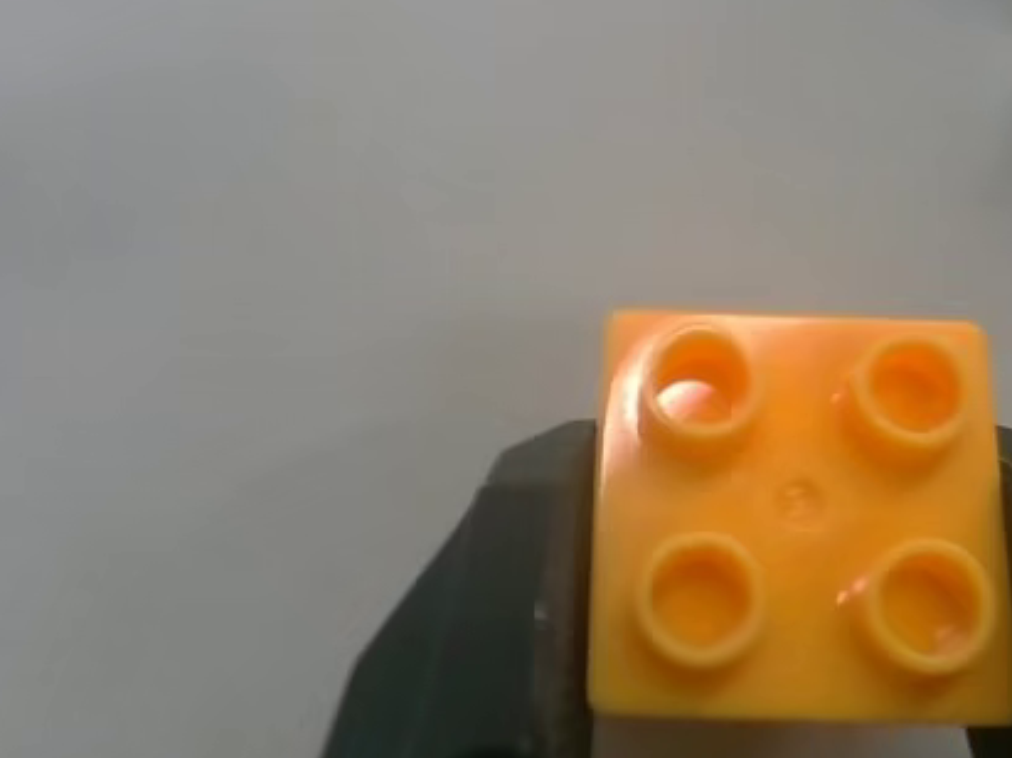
Operator: Determine whether the cube @ 801,518 is wider than 2 cm. Yes or no?
Robot: Yes
Operator: Quick one: depth of the cube @ 801,518? Reply in plain English.
Robot: 7.9 cm.
